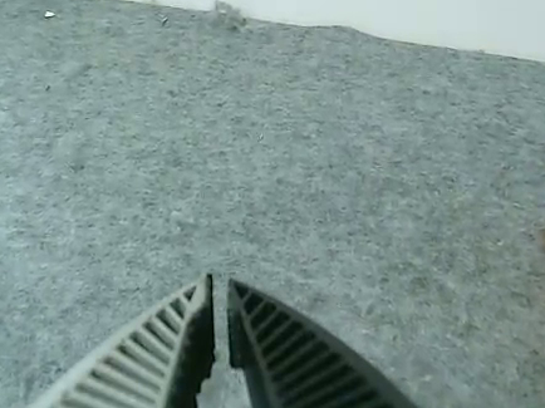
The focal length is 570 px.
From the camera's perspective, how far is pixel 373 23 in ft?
1.853

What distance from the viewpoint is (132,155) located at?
0.418 metres

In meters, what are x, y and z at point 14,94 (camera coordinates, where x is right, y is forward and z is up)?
(-0.212, 0.467, 0.090)

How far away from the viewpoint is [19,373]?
299 mm

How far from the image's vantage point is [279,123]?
0.445 meters

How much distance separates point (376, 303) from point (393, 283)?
0.065 ft

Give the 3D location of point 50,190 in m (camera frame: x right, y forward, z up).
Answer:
(-0.153, 0.393, 0.010)

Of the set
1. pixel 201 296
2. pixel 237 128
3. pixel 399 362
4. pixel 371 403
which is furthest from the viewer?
pixel 237 128

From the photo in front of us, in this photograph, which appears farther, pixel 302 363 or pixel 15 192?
pixel 15 192

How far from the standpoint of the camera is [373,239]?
0.369m

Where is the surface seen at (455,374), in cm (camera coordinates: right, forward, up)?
(9.6, 29.8, -8.9)

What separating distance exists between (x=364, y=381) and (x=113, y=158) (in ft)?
1.154

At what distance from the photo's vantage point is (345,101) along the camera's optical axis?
46.6 cm

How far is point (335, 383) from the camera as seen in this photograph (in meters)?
0.097

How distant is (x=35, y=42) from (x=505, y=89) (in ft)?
1.381

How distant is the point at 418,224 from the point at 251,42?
248mm

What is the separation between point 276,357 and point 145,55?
0.446m

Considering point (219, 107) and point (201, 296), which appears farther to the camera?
point (219, 107)

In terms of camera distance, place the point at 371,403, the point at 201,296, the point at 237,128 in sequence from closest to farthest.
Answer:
the point at 371,403
the point at 201,296
the point at 237,128

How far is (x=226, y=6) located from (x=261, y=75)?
0.141 meters

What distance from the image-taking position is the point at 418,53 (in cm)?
51.7

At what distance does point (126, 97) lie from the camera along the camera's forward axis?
1.526 ft

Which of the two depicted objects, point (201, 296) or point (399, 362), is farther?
point (399, 362)
